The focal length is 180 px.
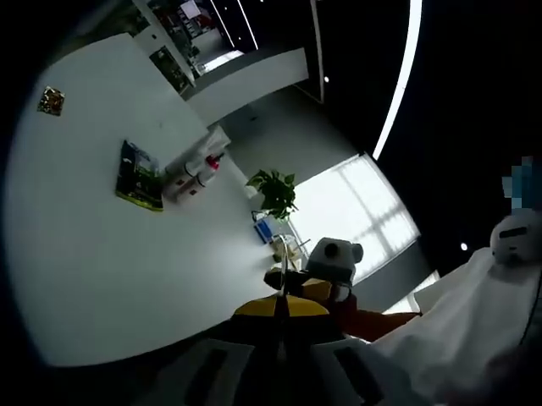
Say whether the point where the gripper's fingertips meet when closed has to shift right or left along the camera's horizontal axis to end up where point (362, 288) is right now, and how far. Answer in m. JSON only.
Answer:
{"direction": "right", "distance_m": 1.186}

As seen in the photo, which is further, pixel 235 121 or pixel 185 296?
pixel 235 121

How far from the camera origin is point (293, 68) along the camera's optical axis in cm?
216.0

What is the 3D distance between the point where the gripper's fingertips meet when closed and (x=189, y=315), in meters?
0.204

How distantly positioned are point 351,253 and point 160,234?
0.320 m

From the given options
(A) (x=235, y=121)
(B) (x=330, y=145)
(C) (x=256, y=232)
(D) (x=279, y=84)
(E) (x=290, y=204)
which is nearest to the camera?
(C) (x=256, y=232)

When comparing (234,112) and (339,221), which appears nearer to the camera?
(339,221)

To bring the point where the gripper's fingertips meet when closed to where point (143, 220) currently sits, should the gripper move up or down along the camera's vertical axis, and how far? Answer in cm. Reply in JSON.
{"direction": "up", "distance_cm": 4.0}

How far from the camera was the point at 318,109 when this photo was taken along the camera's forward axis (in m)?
3.008

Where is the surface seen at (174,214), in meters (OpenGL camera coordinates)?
(-0.225, -0.001, -0.340)

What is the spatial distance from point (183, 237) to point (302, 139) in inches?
115.23

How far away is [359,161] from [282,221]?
7.043 ft

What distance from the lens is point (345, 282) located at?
0.234m

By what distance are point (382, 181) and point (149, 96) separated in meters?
3.049

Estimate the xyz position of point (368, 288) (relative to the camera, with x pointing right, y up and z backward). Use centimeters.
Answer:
(128.9, -108.3, -218.8)

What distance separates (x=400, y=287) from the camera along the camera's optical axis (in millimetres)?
2104

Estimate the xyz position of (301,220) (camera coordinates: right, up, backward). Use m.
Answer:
(0.321, -0.098, -2.630)

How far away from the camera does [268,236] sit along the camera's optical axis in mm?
1036

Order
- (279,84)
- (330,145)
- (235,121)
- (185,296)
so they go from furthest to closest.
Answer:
1. (235,121)
2. (330,145)
3. (279,84)
4. (185,296)

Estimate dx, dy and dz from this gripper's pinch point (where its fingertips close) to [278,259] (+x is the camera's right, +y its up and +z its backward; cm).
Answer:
(-0.4, -22.7, -94.4)

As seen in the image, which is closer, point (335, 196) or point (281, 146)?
point (335, 196)

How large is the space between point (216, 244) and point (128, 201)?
0.284 m

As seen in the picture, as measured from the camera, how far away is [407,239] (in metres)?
2.272

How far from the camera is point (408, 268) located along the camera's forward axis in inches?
84.72

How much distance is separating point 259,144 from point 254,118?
0.656 metres

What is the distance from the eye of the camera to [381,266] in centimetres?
224.6

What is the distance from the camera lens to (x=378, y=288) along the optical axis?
2.159m
